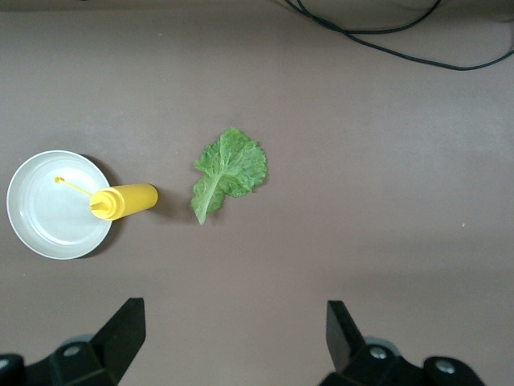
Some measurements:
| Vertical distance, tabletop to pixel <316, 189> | 0.0 cm. |
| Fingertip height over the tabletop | 40.6 cm. |
